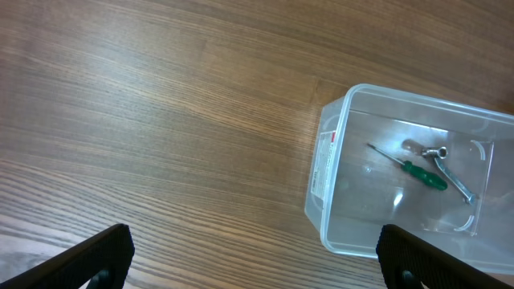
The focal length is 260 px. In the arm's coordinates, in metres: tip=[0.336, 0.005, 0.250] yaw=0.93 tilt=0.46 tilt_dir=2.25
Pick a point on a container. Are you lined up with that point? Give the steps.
Container: pixel (365, 196)
Spot straight below the gripper: (233, 167)
Offset right in the image ~ 0.194 m
Offset up in the image ~ -0.043 m
Image right, in the arm's axes = (cos(yaw), sin(yaw)) = (cos(0.93), sin(0.93)) = (0.598, 0.802)
Image up, in the arm's axes = (-sin(yaw), cos(yaw)) = (-0.802, 0.598)
Move = offset right * image right + offset up * image up = 0.194 * (0.598, 0.802) + (-0.043) * (-0.802, 0.598) = (0.150, 0.130) m
Goal = tip + move = (0.336, 0.005) + (0.150, 0.130) = (0.486, 0.135) m
Length of the move = sqrt(0.150**2 + 0.130**2) = 0.198 m
Lined up (within 0.02 m)? 0.198 >= 0.02, so no
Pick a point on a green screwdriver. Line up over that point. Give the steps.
Green screwdriver: pixel (430, 179)
Spot straight below the gripper: (233, 167)
Offset right in the image ~ 0.296 m
Offset up in the image ~ -0.017 m
Image right, in the arm's axes = (cos(yaw), sin(yaw)) = (cos(0.93), sin(0.93)) = (0.598, 0.802)
Image up, in the arm's axes = (-sin(yaw), cos(yaw)) = (-0.802, 0.598)
Move = offset right * image right + offset up * image up = 0.296 * (0.598, 0.802) + (-0.017) * (-0.802, 0.598) = (0.191, 0.227) m
Goal = tip + move = (0.336, 0.005) + (0.191, 0.227) = (0.527, 0.232) m
Length of the move = sqrt(0.191**2 + 0.227**2) = 0.297 m
Already lined up (within 0.02 m)? 0.297 >= 0.02, so no
